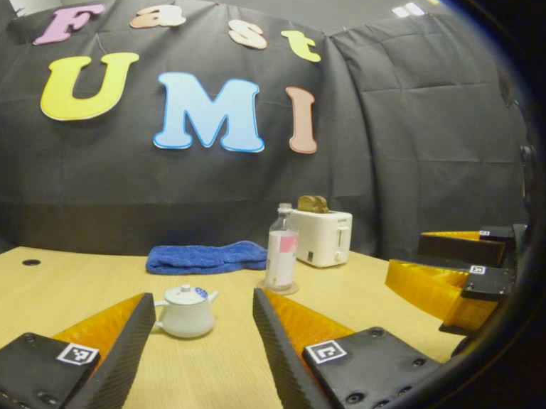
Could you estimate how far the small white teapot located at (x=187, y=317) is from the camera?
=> Roughly 25.6 centimetres
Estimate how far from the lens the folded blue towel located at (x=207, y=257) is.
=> Roughly 60.6 centimetres
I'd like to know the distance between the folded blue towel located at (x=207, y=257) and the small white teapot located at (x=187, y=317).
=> Roughly 35.8 centimetres
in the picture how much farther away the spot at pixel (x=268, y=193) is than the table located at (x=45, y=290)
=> Roughly 55.1 centimetres
